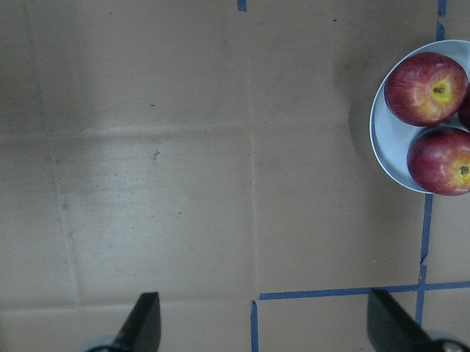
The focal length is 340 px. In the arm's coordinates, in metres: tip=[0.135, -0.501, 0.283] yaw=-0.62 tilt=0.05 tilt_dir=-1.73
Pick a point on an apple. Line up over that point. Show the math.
Apple: pixel (427, 86)
Spot straight below the gripper: (242, 189)
Offset right in the picture: about 0.190 m
Offset up in the picture: about 0.116 m
Picture right, in the arm's axes = (cos(yaw), sin(yaw)) = (cos(-0.62), sin(-0.62)) = (0.814, -0.581)
Picture up, in the arm's axes = (-sin(yaw), cos(yaw)) = (0.581, 0.814)
Move = offset right * picture right + offset up * picture up = 0.190 * (0.814, -0.581) + 0.116 * (0.581, 0.814) = (0.222, -0.016) m
Target = tip + move = (0.135, -0.501) + (0.222, -0.016) = (0.357, -0.517) m
Length of the move = sqrt(0.222^2 + (-0.016)^2) = 0.223 m
Already lined up (within 0.02 m)? 0.223 >= 0.02, so no
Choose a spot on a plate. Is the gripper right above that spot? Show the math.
Plate: pixel (392, 136)
Spot straight below the gripper: (242, 189)
Offset right in the picture: about 0.188 m
Offset up in the picture: about 0.063 m
Picture right, in the arm's axes = (cos(yaw), sin(yaw)) = (cos(-0.62), sin(-0.62)) = (0.814, -0.581)
Picture up, in the arm's axes = (-sin(yaw), cos(yaw)) = (0.581, 0.814)
Move = offset right * picture right + offset up * picture up = 0.188 * (0.814, -0.581) + 0.063 * (0.581, 0.814) = (0.190, -0.058) m
Target = tip + move = (0.135, -0.501) + (0.190, -0.058) = (0.325, -0.559) m
Length of the move = sqrt(0.190^2 + (-0.058)^2) = 0.199 m
Lined up (within 0.02 m)? 0.199 >= 0.02, so no
